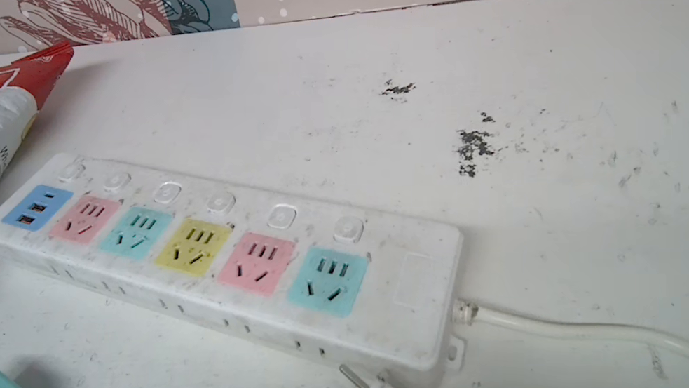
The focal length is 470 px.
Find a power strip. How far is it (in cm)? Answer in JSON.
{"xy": [226, 253], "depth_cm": 26.2}
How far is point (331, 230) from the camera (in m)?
0.26
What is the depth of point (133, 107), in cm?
44.2
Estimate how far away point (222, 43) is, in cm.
50.8
